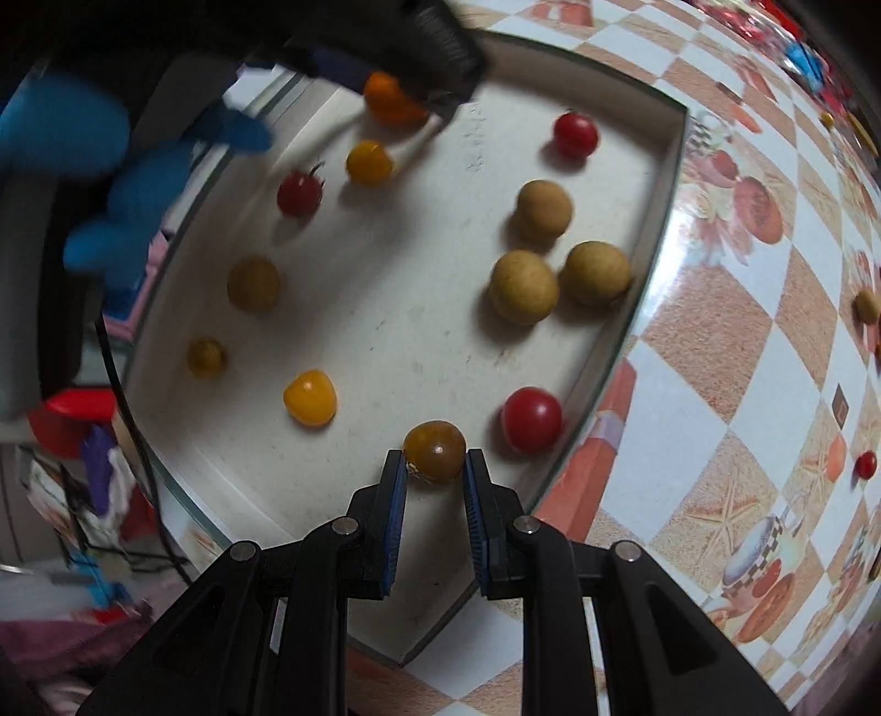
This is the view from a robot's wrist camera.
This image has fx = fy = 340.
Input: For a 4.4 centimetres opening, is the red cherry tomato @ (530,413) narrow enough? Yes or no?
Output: Yes
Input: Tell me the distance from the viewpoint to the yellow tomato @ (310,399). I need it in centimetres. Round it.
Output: The z-distance from the camera to the yellow tomato @ (310,399) is 13 centimetres.
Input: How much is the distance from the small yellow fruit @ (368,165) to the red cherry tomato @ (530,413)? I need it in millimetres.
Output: The actual distance between the small yellow fruit @ (368,165) and the red cherry tomato @ (530,413) is close to 125 millimetres.
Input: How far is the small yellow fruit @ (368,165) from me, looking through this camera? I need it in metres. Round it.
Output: From where the picture was taken, the small yellow fruit @ (368,165) is about 0.13 metres away.
